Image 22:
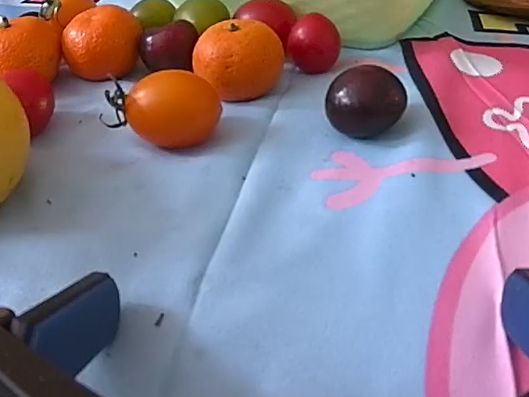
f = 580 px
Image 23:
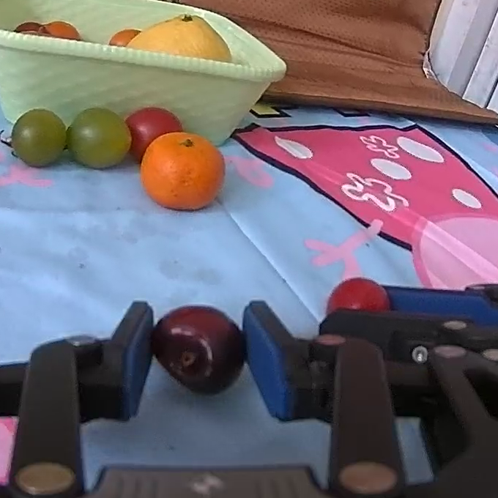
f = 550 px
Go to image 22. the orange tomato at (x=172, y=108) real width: 1.4 in
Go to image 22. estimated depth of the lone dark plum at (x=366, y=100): 8.3 in
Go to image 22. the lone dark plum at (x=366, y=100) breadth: 1.2 in
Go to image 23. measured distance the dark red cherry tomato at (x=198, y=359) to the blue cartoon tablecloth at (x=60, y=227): 3.9 in
